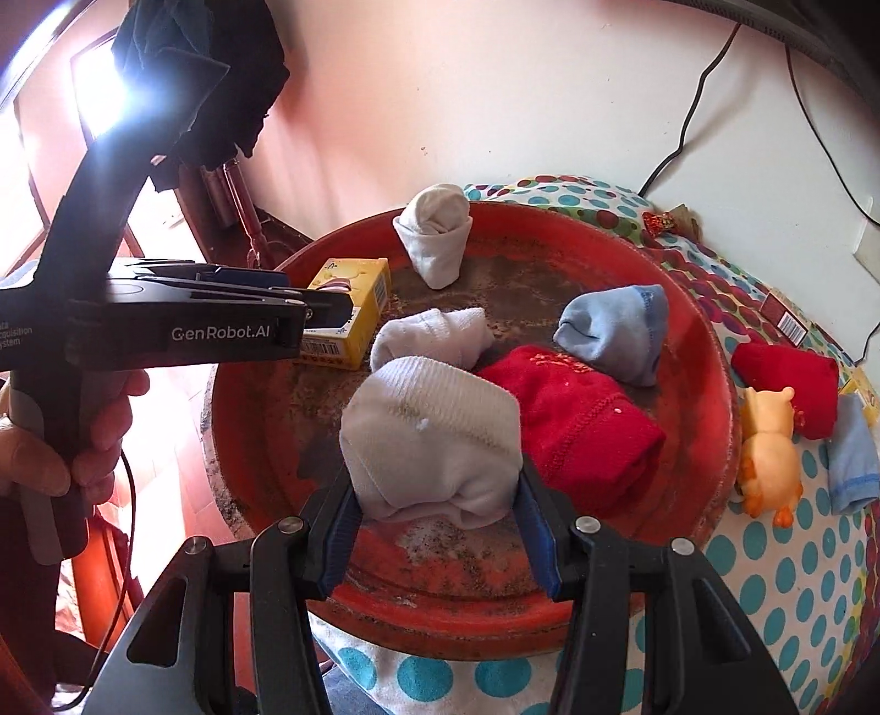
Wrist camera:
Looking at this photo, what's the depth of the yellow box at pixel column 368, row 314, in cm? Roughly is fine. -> 22 centimeters.
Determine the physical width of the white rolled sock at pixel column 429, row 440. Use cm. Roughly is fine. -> 5 centimeters.
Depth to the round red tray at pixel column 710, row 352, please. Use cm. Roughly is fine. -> 16 centimeters.
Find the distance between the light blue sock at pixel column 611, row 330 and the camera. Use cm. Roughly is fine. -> 17 centimeters.
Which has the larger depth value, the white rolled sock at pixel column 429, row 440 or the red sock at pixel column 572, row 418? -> The red sock.
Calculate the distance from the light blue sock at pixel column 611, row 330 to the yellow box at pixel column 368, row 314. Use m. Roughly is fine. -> 0.15 meters.
